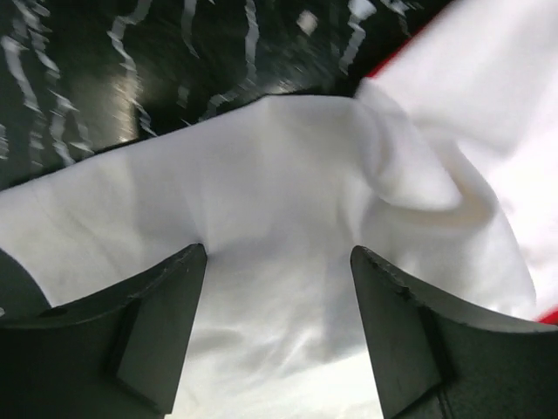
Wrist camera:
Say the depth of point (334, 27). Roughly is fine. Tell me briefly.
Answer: Maybe 12 centimeters.
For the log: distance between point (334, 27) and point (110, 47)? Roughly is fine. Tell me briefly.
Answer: Somewhere around 8 centimeters.
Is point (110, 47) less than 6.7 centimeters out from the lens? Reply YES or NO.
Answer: NO
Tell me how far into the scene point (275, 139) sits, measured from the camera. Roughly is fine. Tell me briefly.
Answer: 13 centimeters, roughly.
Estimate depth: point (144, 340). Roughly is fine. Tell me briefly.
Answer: I'd estimate 9 centimeters.
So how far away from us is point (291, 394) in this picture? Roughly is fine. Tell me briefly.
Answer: I'd say 19 centimeters.
